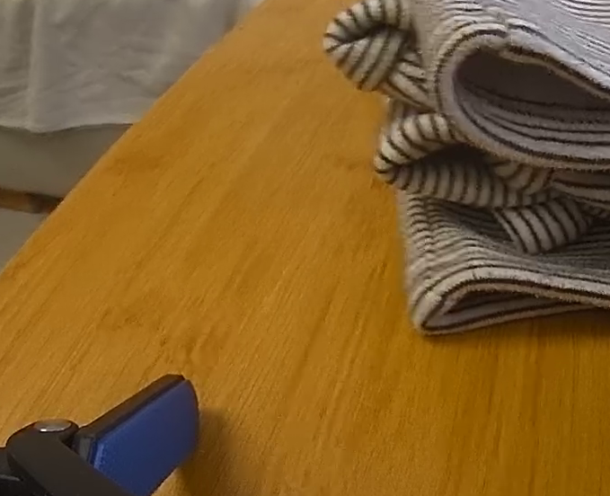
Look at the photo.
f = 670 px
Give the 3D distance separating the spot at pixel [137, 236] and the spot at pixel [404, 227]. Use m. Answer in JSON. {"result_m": 0.085}
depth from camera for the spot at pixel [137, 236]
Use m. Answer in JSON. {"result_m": 0.211}
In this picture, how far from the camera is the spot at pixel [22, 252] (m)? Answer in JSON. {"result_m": 0.211}
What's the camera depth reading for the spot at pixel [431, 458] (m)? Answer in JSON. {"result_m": 0.140}
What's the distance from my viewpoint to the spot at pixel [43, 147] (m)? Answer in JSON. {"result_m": 0.952}
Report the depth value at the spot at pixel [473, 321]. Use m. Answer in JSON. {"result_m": 0.165}
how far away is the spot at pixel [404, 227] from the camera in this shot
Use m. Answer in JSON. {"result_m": 0.186}
